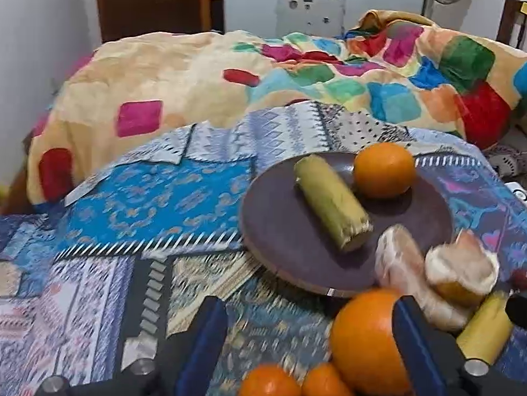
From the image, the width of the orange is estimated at 61 millimeters.
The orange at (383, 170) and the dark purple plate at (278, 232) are 113 millimeters apart.
